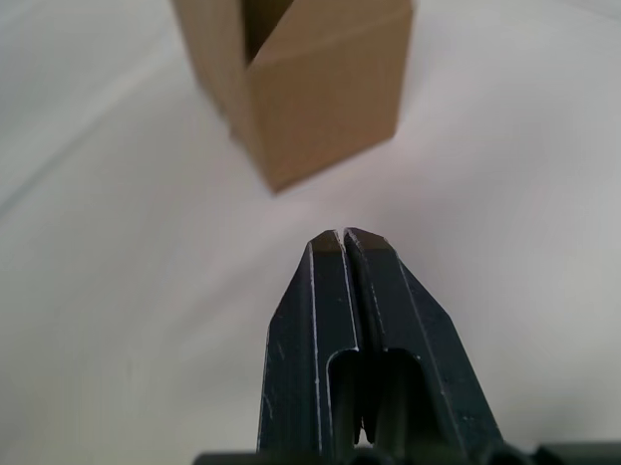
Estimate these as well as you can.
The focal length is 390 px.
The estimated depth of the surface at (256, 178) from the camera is 18.9 cm.
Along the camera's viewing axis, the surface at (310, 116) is 15.3 cm out.
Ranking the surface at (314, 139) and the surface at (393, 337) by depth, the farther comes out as the surface at (314, 139).
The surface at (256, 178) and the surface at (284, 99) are 5.6 cm apart.
